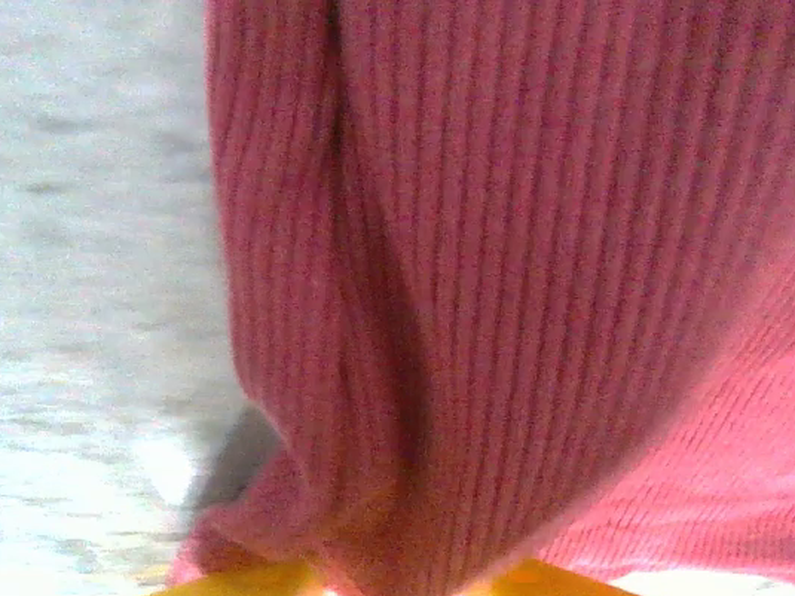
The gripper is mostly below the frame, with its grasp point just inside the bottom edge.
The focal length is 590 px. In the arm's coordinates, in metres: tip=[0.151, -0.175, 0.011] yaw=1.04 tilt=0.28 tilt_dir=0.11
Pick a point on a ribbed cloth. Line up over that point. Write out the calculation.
Ribbed cloth: pixel (535, 234)
Going straight down, the gripper lands at: (389, 568)
Gap right in the image ~ 0.013 m
Gap up in the image ~ 0.061 m
Image right, in the arm's axes = (cos(yaw), sin(yaw)) = (cos(1.04), sin(1.04)) = (0.506, 0.862)
Image up, in the arm's axes = (-sin(yaw), cos(yaw)) = (-0.862, 0.506)
Move = gap right * image right + gap up * image up = 0.013 * (0.506, 0.862) + 0.061 * (-0.862, 0.506) = (-0.046, 0.042) m
New position = tip + move = (0.151, -0.175) + (-0.046, 0.042) = (0.105, -0.133) m
Distance to move = sqrt((-0.046)**2 + 0.042**2) = 0.062 m
Already lined up (within 0.02 m)? 0.062 >= 0.02, so no
